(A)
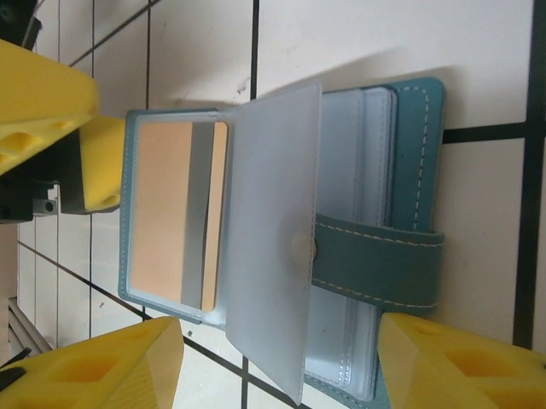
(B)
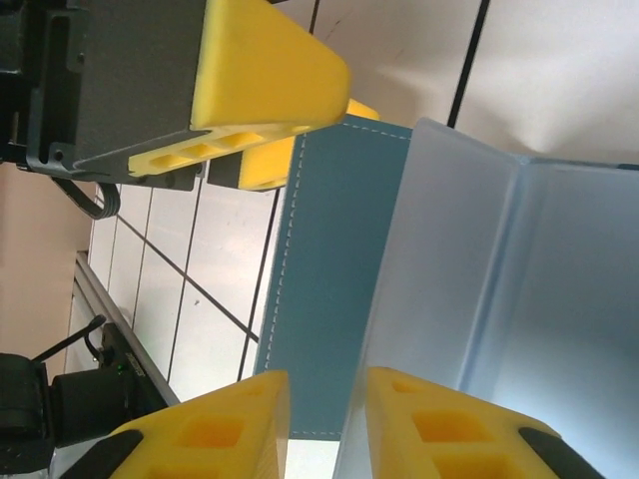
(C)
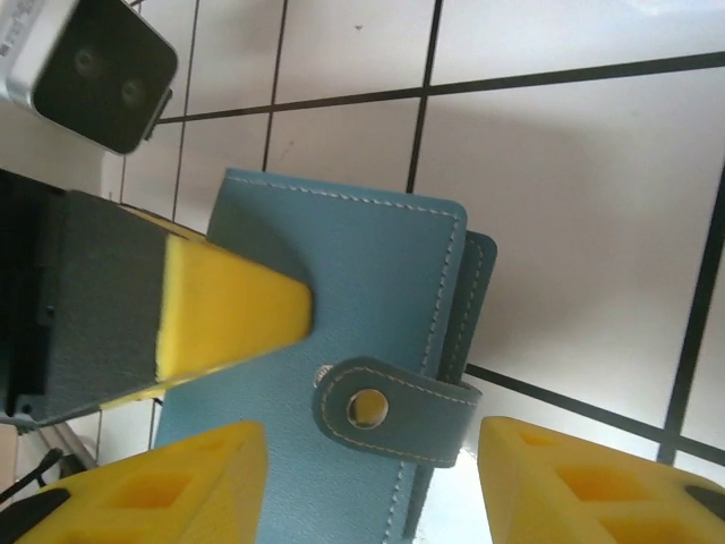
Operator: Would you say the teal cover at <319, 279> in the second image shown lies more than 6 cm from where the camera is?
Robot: Yes.
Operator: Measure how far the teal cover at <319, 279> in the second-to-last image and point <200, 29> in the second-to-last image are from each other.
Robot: 6.9 cm.
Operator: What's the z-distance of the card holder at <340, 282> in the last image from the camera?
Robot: 11.9 cm.
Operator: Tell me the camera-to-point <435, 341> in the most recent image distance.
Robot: 11.2 cm.
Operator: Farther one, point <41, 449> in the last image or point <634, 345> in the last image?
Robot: Point <41, 449> in the last image.
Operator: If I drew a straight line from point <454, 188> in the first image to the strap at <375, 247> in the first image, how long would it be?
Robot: 2.7 cm.
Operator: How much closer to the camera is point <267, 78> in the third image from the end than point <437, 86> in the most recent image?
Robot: 2.9 cm.
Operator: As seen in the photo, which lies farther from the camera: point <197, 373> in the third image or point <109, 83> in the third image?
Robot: Point <109, 83> in the third image.
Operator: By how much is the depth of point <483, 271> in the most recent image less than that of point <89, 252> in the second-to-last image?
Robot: 43.6 cm.
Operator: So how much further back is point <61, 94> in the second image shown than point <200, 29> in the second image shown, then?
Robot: 2.3 cm.
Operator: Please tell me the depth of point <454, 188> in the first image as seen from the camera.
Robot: 9.3 cm.
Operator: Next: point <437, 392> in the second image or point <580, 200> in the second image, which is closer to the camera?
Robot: Point <437, 392> in the second image.
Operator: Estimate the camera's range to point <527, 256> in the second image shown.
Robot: 12.8 cm.
